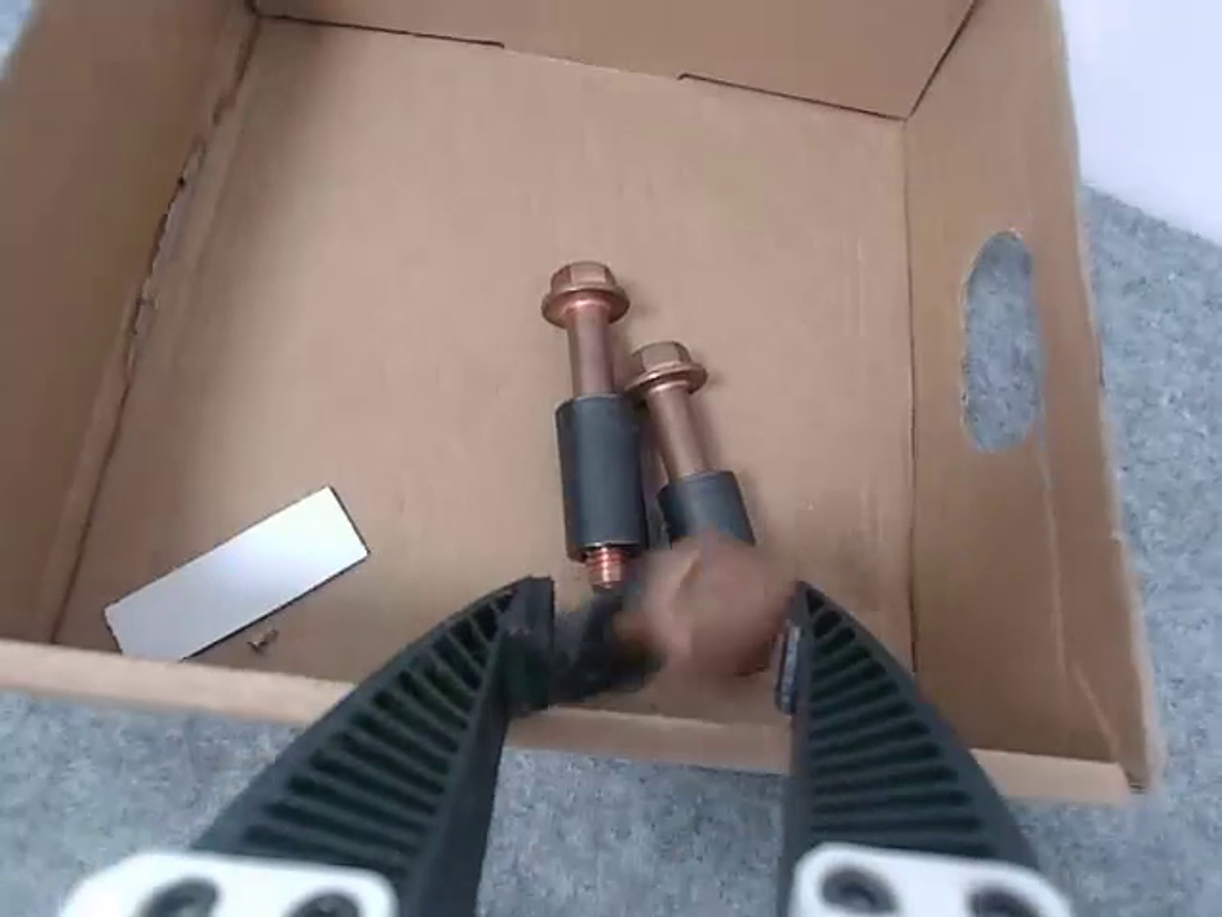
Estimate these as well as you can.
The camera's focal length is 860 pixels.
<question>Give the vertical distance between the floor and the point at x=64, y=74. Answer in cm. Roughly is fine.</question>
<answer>5</answer>
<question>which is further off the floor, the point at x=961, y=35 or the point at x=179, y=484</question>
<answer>point at x=961, y=35</answer>
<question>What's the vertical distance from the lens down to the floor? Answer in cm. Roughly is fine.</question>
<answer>19</answer>
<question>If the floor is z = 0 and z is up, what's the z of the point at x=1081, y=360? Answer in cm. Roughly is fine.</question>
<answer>6</answer>
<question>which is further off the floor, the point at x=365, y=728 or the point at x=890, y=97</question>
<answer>point at x=365, y=728</answer>
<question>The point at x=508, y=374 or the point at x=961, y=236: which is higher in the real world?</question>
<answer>point at x=961, y=236</answer>
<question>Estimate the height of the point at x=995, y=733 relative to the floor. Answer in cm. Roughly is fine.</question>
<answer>3</answer>
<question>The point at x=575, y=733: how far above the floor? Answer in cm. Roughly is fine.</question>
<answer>7</answer>
